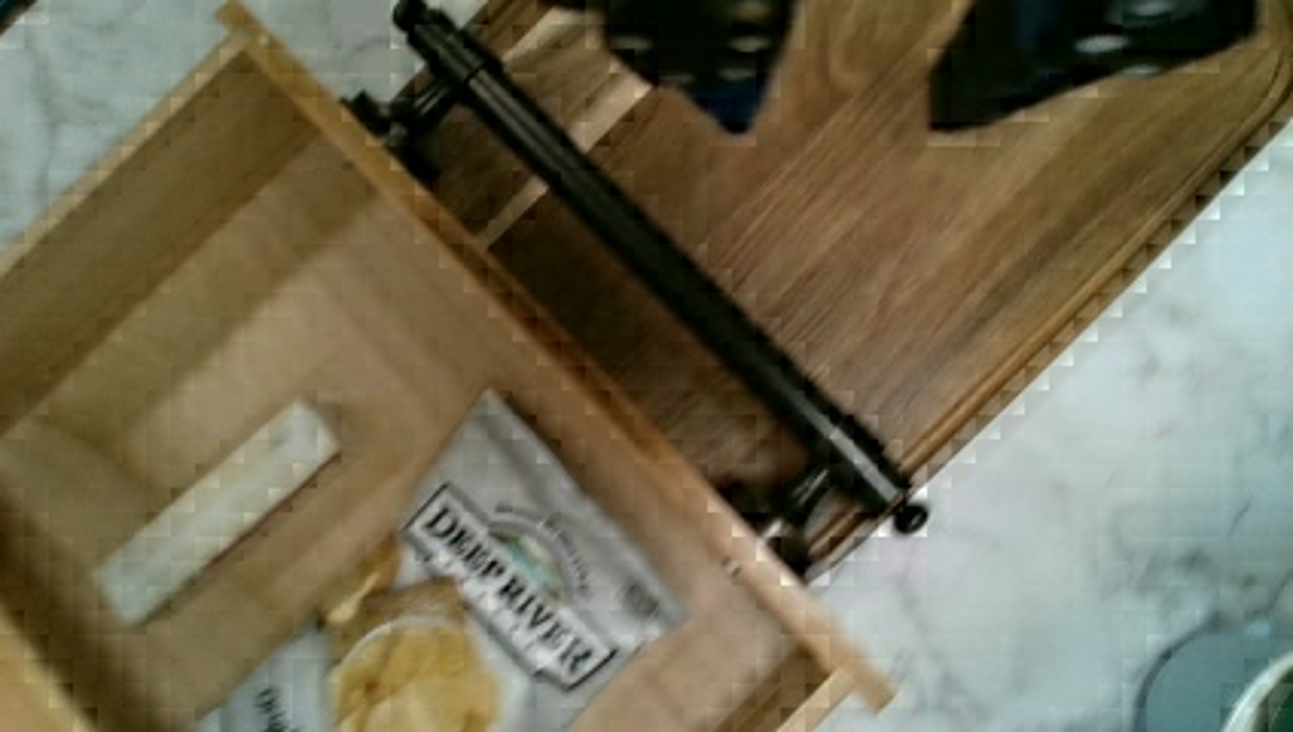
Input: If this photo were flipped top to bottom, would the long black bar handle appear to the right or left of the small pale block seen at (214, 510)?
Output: Right.
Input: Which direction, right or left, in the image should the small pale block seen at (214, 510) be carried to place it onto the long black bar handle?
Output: Right.
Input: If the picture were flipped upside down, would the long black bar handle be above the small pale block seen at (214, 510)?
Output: No.
